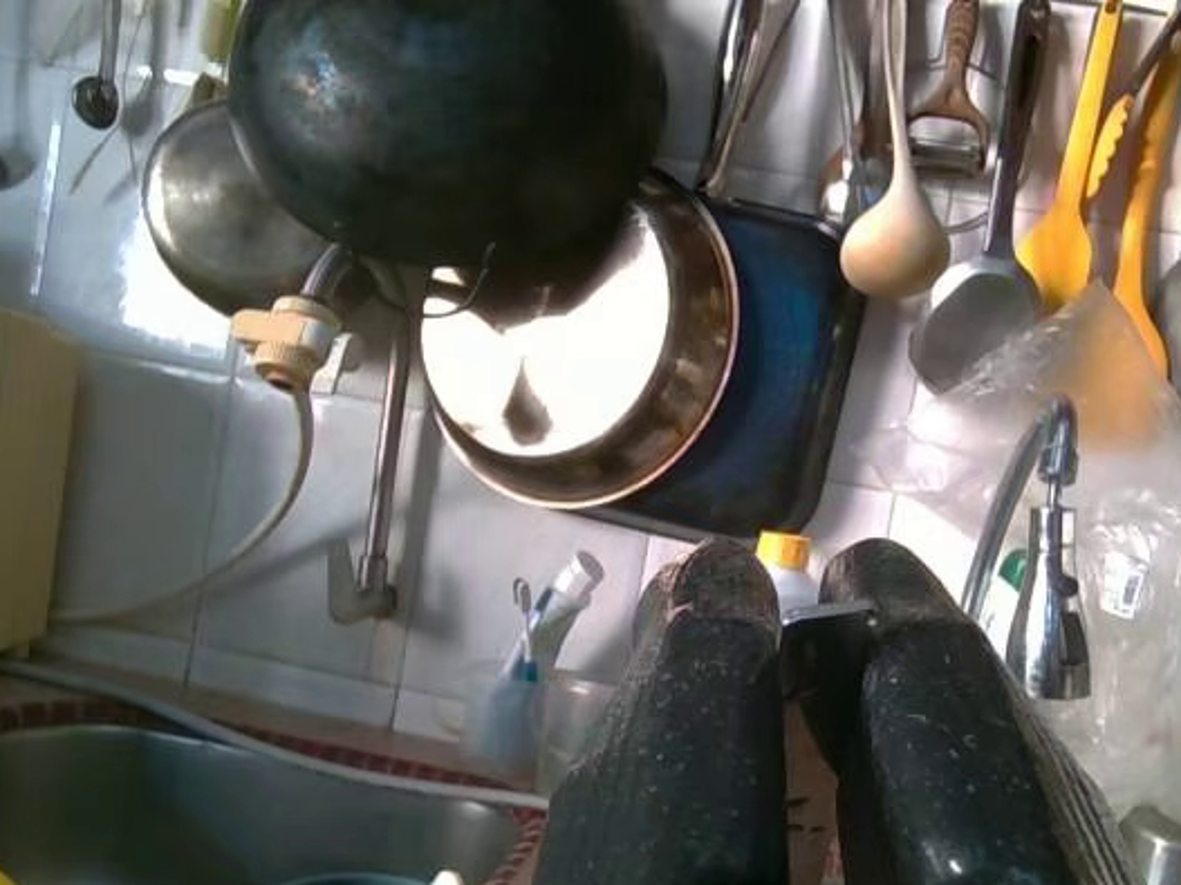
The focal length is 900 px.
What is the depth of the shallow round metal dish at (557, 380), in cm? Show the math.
True size ~ 25.1 cm
Edge pixels: (449, 443), (733, 281)
Size in pixels = sqrt((733 - 449)**2 + (443 - 281)**2) = 327 px
Depth = focal length * true size / size in pixels = 900 * 25.1 / 327 = 69.1 cm
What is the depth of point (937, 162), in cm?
69.0
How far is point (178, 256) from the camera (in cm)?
64.6
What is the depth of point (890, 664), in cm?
7.1
